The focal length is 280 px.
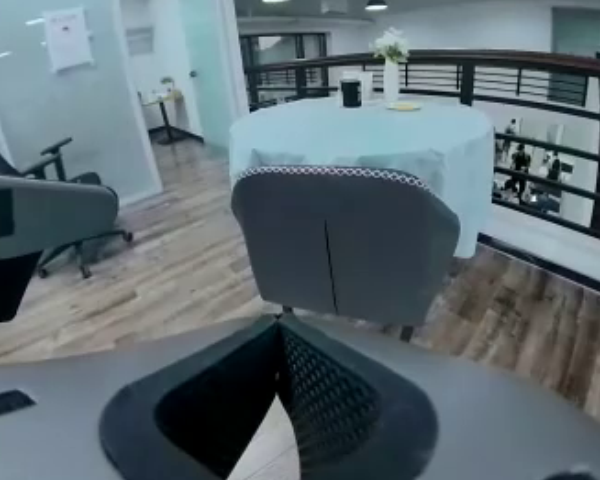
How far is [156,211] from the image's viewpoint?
204.4cm

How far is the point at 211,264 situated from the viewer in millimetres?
1500

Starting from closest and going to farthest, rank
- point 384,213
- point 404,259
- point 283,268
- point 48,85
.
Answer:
point 384,213 → point 404,259 → point 283,268 → point 48,85

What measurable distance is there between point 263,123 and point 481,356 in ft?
3.901

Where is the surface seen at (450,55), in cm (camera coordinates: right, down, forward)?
(80.1, -90.4, 112.2)

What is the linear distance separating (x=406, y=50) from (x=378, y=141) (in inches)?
27.98

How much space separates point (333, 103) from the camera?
1.174 metres

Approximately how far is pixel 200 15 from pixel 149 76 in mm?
2124

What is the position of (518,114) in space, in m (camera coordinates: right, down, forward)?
(4.228, -2.159, 4.154)

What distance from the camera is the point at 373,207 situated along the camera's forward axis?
0.377 meters

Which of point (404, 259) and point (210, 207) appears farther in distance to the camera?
point (210, 207)

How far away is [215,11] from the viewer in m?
1.909

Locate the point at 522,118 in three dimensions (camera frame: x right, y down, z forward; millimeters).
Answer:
(4287, -2081, 4140)

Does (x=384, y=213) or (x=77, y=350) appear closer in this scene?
(x=384, y=213)

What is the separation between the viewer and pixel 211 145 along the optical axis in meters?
3.188

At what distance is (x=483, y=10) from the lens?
3.617m

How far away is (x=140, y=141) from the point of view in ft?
6.631

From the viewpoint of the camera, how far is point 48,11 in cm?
107.8

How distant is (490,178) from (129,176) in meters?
2.495

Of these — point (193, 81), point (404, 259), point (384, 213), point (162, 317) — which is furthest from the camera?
point (193, 81)

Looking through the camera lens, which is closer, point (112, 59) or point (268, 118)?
point (268, 118)

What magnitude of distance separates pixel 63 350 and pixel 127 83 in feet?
6.350

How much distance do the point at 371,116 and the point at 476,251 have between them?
96.5 centimetres
